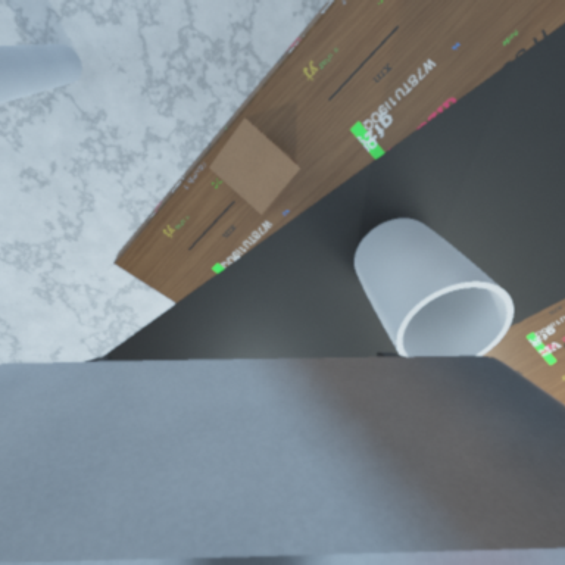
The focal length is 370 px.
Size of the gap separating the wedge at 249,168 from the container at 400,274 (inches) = 4
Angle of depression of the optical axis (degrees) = 55
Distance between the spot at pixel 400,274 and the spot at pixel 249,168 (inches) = 6
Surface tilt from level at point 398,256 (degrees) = 89
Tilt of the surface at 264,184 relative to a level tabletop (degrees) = 22
